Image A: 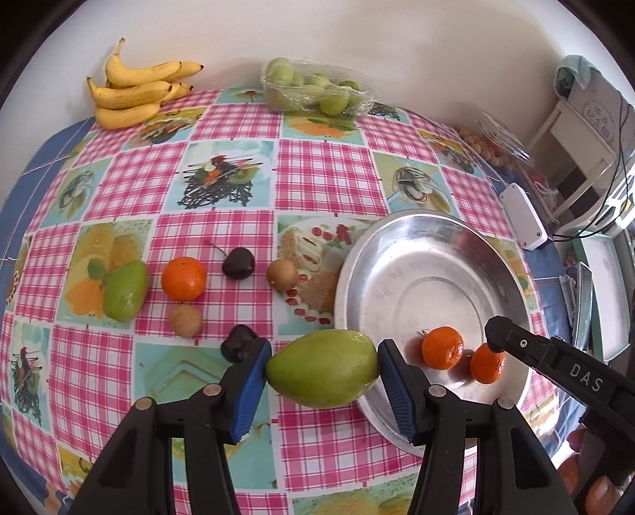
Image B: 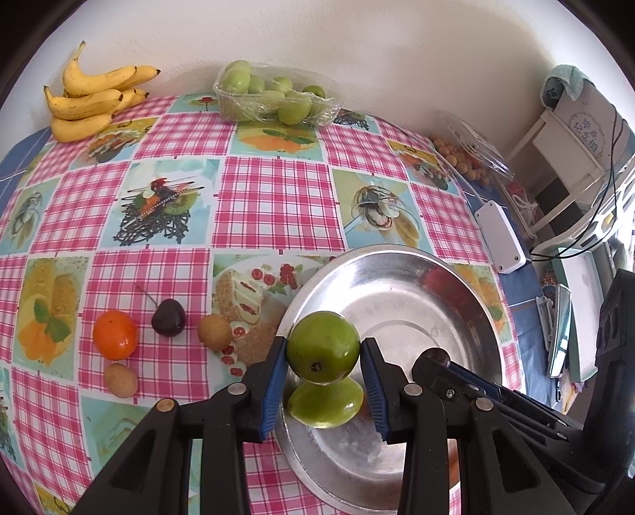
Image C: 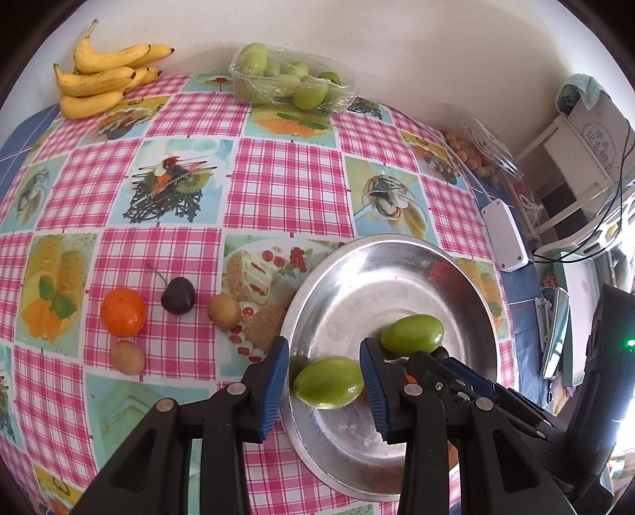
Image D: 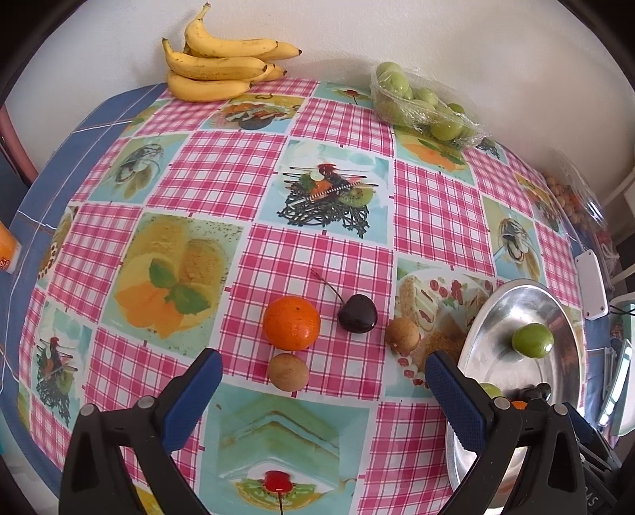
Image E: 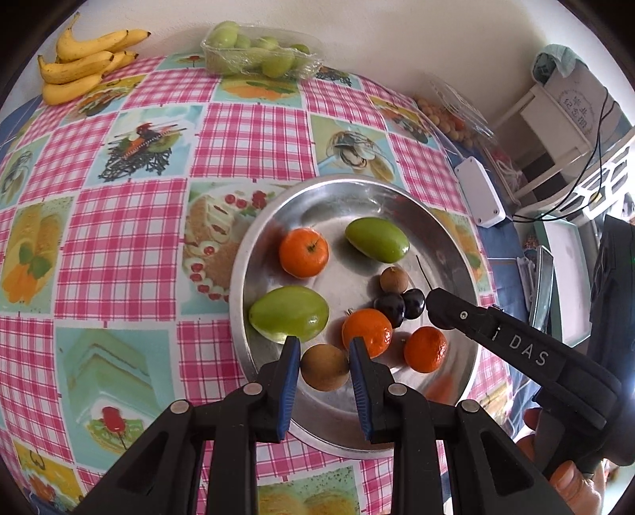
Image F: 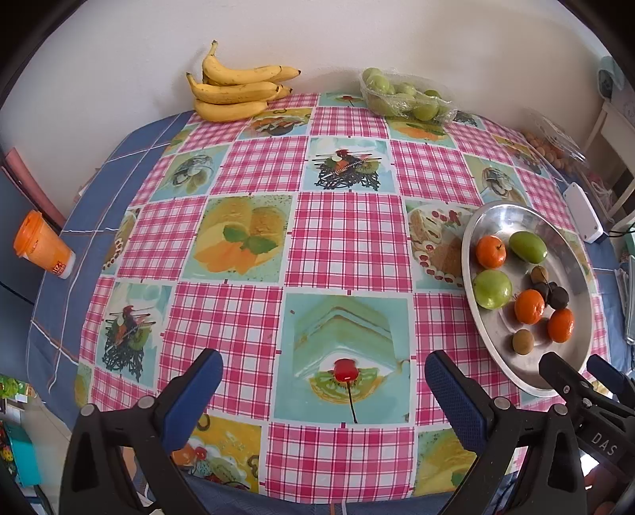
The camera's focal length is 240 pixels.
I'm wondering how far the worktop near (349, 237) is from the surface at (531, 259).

Approximately 0.228 metres.

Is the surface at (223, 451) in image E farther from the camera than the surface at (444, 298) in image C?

No.

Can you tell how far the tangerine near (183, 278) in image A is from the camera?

Approximately 0.158 metres.

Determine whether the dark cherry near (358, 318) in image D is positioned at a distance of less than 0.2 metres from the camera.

Yes.

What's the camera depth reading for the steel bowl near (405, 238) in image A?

Approximately 0.230 metres.

